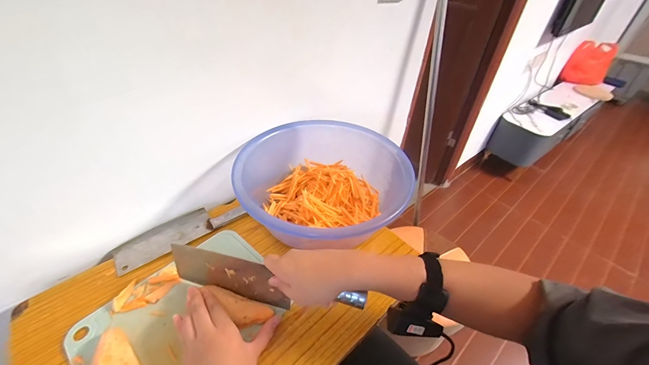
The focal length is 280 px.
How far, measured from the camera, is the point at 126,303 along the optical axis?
46.0 centimetres

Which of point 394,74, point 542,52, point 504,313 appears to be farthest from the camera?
point 542,52

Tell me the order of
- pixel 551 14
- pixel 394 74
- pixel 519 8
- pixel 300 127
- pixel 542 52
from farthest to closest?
1. pixel 542 52
2. pixel 551 14
3. pixel 519 8
4. pixel 394 74
5. pixel 300 127

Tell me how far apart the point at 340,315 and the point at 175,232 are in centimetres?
37.0

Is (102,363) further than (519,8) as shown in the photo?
No

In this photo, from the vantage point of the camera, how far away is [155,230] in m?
0.585

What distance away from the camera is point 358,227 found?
0.453 meters

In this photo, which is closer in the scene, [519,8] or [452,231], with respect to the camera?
[519,8]

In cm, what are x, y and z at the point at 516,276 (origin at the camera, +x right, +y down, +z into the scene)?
(25.6, 12.5, 37.3)

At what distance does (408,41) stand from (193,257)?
795 mm

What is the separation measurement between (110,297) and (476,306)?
564 millimetres

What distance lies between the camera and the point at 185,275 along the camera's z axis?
48.3 centimetres

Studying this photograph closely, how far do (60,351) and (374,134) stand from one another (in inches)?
25.75

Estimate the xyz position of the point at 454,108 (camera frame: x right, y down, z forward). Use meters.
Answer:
(0.731, -0.415, 1.577)

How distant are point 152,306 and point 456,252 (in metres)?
0.965

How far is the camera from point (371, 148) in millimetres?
651

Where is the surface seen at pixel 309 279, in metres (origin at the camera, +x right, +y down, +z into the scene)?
(-0.020, 0.129, 0.374)

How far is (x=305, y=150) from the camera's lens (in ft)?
2.400

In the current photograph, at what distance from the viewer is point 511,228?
5.882ft

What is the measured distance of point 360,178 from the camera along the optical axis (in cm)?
70.0

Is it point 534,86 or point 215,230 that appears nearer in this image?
point 215,230

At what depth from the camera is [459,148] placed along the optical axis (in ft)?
5.944

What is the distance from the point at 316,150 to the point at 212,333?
472 millimetres
